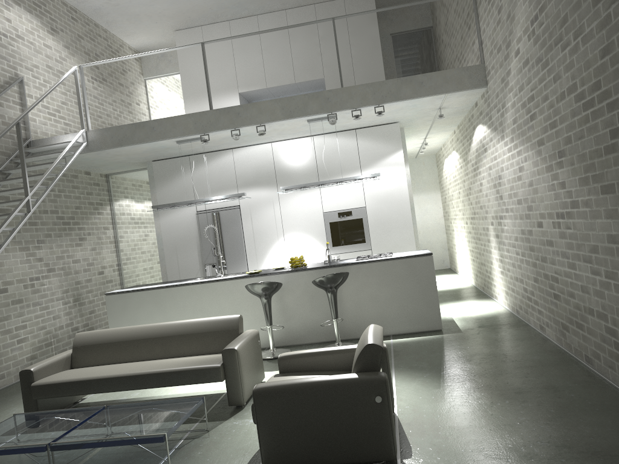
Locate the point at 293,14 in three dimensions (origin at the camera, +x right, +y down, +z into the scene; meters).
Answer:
(-0.33, -4.43, 10.90)

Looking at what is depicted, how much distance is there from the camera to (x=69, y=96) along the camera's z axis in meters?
9.07

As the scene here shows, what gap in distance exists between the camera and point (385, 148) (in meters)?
8.60

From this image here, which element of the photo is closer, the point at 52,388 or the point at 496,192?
the point at 52,388

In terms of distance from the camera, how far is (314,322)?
22.6ft

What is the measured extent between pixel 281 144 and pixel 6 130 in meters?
4.08

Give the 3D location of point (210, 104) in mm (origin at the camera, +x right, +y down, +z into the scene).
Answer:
(-1372, -1774, 7439)

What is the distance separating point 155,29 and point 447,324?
27.5 ft

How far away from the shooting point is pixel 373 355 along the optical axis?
332 cm

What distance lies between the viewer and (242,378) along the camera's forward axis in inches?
183

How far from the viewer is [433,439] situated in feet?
11.4

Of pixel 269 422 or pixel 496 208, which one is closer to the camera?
pixel 269 422

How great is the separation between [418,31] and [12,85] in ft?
25.8

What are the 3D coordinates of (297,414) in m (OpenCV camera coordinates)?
(-0.07, 1.10, 3.24)

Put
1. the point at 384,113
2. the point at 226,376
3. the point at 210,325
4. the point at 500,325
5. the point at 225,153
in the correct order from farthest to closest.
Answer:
the point at 225,153 → the point at 384,113 → the point at 500,325 → the point at 210,325 → the point at 226,376

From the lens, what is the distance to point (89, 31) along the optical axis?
10.0 m

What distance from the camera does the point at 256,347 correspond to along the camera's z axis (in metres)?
5.20

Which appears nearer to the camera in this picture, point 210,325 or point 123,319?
point 210,325

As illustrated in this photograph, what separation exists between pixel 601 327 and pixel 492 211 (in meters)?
3.73

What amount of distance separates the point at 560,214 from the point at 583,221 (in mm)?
552

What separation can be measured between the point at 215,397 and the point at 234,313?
2.02 m

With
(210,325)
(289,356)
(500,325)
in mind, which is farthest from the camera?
(500,325)

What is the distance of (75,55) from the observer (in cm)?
946
